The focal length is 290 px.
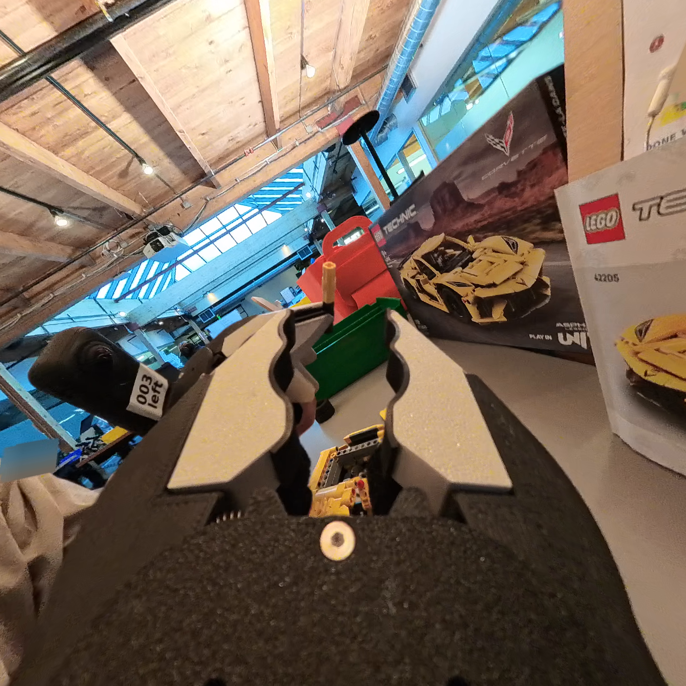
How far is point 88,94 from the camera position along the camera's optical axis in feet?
8.717

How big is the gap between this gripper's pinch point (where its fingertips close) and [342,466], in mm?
232

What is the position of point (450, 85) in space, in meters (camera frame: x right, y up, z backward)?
(1.656, 3.984, -4.454)

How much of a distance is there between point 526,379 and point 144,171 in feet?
15.716

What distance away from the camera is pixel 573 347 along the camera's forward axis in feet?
1.052

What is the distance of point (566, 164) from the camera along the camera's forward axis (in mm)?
237

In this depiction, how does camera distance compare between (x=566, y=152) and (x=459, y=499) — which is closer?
(x=459, y=499)

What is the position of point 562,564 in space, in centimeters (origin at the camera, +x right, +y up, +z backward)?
(3.8, -3.8, -5.0)

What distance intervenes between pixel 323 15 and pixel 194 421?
5.124m

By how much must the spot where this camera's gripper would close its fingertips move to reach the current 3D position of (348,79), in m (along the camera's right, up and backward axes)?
(0.078, 3.912, -4.132)

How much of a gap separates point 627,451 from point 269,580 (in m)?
0.280

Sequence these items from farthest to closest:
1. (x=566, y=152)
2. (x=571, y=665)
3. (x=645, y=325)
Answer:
(x=566, y=152)
(x=645, y=325)
(x=571, y=665)

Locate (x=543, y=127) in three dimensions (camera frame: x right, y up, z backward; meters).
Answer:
(0.164, 0.176, -0.235)

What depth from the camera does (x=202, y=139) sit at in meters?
4.069

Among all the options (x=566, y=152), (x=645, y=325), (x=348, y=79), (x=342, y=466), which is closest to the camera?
(x=645, y=325)

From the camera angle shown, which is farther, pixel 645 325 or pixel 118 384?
pixel 118 384

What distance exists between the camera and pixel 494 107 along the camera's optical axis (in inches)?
156.95

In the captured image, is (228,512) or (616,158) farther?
(616,158)

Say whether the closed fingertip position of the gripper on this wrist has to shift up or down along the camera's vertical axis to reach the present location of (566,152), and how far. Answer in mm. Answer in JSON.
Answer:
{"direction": "up", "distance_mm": 141}

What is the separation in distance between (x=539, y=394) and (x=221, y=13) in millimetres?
4159

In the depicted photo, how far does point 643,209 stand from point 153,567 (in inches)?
9.22

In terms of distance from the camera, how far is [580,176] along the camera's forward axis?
0.723 ft

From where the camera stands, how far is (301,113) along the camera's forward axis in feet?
16.070

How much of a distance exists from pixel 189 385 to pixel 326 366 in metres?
0.404

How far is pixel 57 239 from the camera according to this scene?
4191 millimetres

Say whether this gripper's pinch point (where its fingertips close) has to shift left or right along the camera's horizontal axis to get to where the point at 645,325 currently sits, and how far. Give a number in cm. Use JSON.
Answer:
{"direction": "right", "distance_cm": 17.8}

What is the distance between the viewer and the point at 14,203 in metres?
3.237
